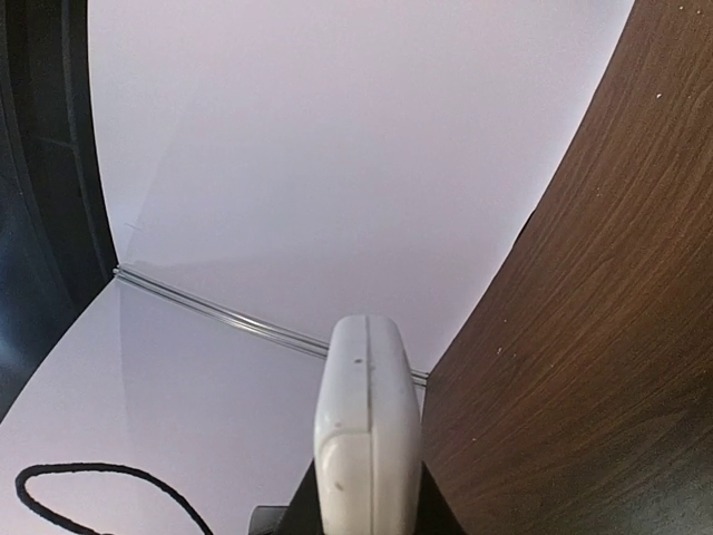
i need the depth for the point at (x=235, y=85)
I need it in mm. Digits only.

578

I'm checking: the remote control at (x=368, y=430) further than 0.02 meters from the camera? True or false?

true

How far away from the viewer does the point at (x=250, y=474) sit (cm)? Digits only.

68.0

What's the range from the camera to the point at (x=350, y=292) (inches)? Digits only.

32.4

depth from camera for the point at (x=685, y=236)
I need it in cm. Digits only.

22.4

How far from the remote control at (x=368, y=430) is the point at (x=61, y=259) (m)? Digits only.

3.376

